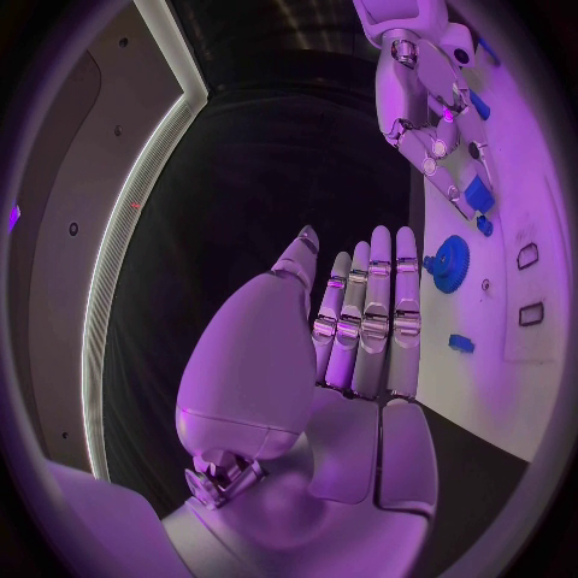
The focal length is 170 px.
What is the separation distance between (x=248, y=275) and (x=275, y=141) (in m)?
0.60

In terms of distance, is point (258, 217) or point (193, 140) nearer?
point (258, 217)

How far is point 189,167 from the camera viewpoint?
867mm

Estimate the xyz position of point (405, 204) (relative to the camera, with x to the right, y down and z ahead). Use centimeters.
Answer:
(48.6, -29.3, 56.6)

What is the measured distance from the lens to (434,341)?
0.16m

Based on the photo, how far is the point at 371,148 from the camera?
628mm

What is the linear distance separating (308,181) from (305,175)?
34 millimetres

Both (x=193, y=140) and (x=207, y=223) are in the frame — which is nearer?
(x=207, y=223)

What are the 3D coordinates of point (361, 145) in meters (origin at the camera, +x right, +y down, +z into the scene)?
(0.343, -0.567, 0.640)

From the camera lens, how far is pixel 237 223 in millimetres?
680

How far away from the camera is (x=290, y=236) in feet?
2.04

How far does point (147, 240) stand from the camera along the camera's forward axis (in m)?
0.83

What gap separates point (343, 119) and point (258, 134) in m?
0.49

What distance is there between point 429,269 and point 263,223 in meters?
0.60

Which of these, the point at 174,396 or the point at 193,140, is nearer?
the point at 174,396

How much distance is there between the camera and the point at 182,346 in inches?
25.03

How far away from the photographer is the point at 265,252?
63.1cm

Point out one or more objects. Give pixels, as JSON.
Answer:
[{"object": "small blue peg", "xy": [461, 343]}]
